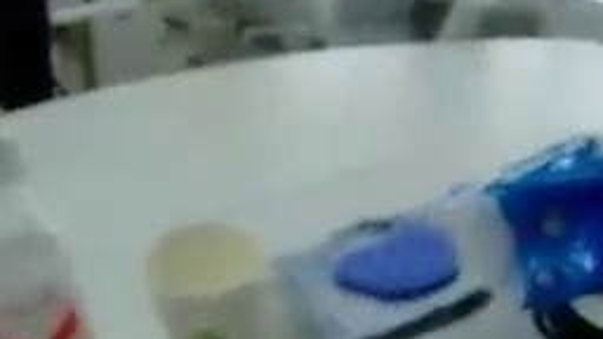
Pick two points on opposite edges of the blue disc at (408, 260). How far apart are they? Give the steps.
Actual span ≈ 9.4 cm
Endpoints: (338, 260), (458, 260)
Apparent span = 458 - 338 = 120 px
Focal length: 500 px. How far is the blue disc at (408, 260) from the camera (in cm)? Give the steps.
Depth = focal length * actual span / apparent span = 500 * 9.4 / 120 = 39.2 cm
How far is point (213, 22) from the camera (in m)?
3.017
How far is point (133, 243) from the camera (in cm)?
41.9
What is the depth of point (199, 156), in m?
0.586
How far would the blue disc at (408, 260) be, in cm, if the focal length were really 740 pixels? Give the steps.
Depth = focal length * actual span / apparent span = 740 * 9.4 / 120 = 58.0 cm
